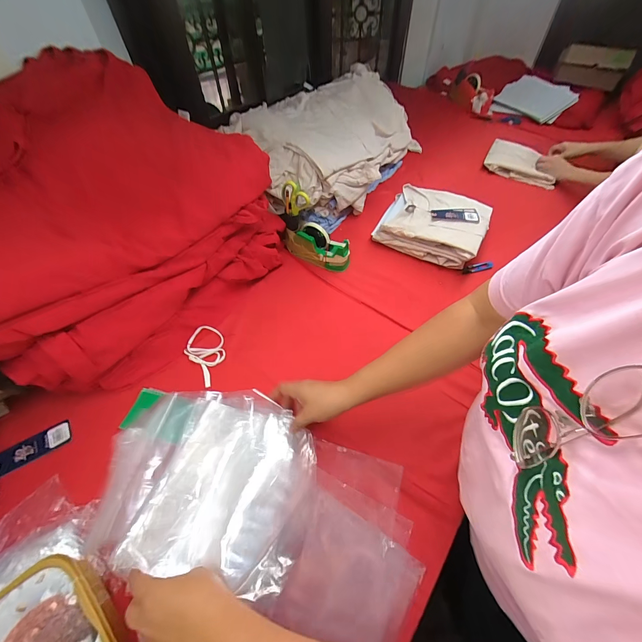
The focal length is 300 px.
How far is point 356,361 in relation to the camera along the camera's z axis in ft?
2.340

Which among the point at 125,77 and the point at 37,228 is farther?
the point at 125,77

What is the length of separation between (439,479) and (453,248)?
537 millimetres

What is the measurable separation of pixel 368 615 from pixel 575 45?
235.6 centimetres

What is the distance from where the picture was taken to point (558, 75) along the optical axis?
149.1 centimetres

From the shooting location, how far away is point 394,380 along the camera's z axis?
17.62 inches

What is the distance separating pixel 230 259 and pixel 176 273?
0.128 meters

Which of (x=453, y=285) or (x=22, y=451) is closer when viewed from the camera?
(x=22, y=451)

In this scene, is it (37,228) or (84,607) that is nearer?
(84,607)

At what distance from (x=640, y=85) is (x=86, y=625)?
7.493 feet

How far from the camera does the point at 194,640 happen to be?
0.941ft

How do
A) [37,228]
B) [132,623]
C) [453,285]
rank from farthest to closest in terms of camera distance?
[453,285], [37,228], [132,623]

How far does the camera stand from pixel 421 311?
74.4 cm

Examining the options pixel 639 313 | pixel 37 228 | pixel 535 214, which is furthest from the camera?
pixel 535 214

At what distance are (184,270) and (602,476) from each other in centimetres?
64.2

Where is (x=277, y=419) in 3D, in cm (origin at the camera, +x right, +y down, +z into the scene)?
(-7.8, 17.6, 53.1)

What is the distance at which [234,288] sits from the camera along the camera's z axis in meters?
0.704

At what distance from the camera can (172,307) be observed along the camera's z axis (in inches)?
24.29

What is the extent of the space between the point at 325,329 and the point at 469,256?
405 mm

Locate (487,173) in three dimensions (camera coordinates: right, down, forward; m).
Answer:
(0.622, -0.549, 1.111)

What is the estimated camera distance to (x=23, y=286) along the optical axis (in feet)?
1.466

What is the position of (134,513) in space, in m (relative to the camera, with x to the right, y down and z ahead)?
(-0.293, 0.304, 0.469)

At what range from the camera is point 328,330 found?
0.733 meters
